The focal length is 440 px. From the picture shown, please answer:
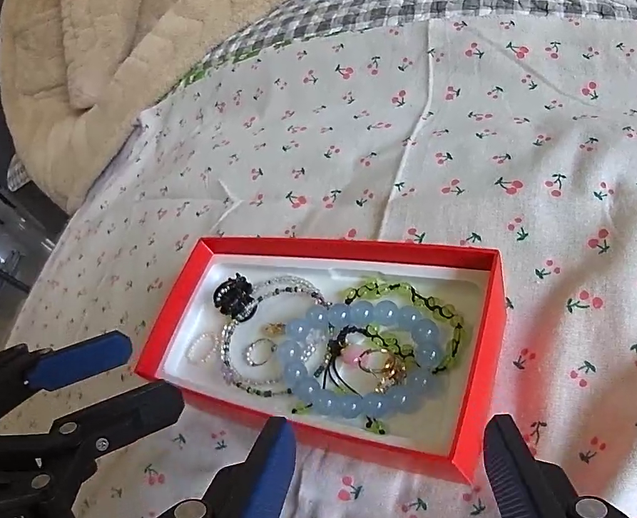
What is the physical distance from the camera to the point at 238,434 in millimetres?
238

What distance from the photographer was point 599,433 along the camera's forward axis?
15.0cm

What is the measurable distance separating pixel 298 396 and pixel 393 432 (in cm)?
4.7

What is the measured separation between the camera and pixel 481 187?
254 millimetres

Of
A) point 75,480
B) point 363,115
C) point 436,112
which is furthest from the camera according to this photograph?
point 363,115

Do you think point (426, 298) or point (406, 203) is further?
point (406, 203)

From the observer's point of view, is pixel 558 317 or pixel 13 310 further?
pixel 13 310

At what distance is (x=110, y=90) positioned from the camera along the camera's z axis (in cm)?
59.3

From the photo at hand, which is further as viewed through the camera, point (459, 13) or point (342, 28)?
point (342, 28)

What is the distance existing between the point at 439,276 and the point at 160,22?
636 millimetres

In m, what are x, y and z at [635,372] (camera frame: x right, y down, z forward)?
(0.144, 0.049, 0.158)

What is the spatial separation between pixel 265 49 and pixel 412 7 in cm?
16.0

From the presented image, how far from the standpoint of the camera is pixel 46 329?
430 millimetres

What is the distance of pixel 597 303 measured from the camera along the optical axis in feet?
0.607

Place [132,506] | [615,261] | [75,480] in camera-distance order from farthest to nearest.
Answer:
[132,506] → [615,261] → [75,480]

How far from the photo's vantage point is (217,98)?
0.467 meters

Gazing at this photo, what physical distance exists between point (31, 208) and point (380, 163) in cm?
129.6

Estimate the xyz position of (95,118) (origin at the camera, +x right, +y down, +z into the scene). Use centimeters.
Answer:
(-35.6, -22.7, 60.7)

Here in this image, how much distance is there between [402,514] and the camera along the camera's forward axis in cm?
17.5

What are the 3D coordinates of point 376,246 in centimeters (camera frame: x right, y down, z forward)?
(2.7, -0.6, 20.3)

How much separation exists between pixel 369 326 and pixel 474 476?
0.277 feet

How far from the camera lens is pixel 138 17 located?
662 mm

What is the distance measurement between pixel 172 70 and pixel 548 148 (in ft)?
1.610
